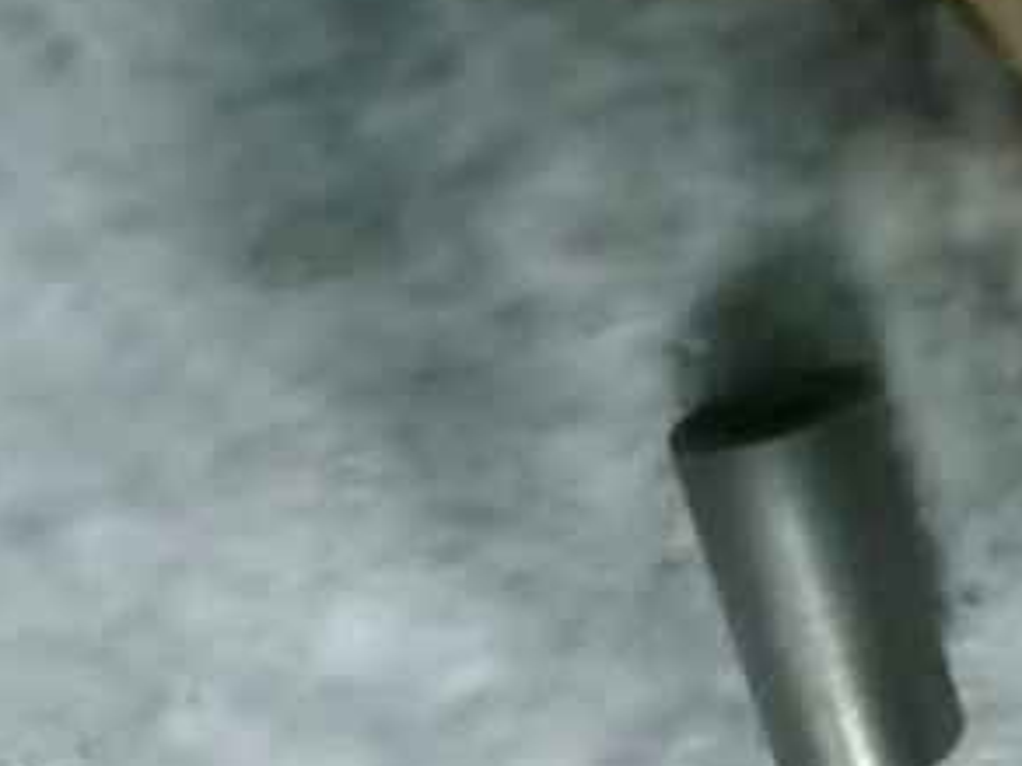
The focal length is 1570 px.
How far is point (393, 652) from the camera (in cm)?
14.8
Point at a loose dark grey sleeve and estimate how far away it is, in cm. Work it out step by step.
Position in the image: (817, 585)
Opposite edges: (725, 618), (930, 556)
Apparent span = √((930 − 725)² + (618 − 556)²) = 214 px
Actual span ≈ 1.9 cm
Distance = focal length × actual span ÷ apparent span = 1570 × 1.9 ÷ 214 = 13.9 cm
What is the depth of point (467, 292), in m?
0.14
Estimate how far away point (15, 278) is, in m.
0.13
